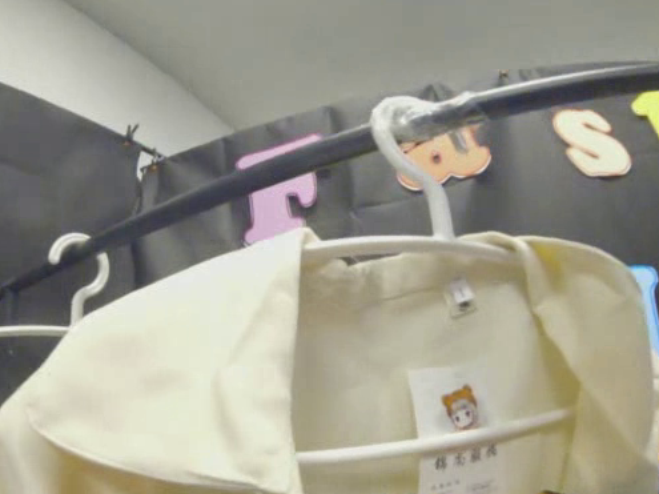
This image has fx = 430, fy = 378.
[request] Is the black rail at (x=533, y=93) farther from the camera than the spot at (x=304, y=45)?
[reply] nope
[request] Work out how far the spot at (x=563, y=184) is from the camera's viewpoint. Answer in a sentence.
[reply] That's 3.1 ft.
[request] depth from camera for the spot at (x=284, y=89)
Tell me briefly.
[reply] Depth: 8.4 ft.
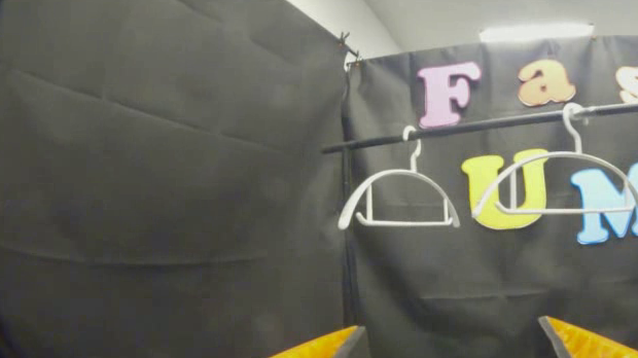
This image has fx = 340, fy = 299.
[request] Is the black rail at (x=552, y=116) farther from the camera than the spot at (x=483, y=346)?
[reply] nope
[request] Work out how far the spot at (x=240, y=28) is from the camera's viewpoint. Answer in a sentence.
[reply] That's 3.5 ft.
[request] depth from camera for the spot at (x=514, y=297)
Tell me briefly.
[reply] Depth: 3.1 ft.
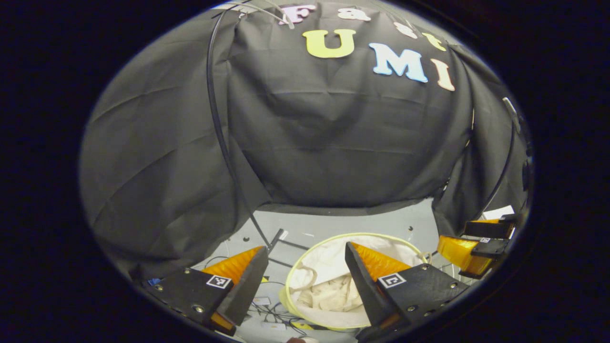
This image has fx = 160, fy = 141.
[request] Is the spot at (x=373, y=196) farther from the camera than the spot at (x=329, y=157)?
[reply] yep
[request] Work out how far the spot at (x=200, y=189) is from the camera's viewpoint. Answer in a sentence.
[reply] That's 2.3 ft.
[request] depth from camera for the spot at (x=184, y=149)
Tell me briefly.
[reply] Depth: 1.9 ft.
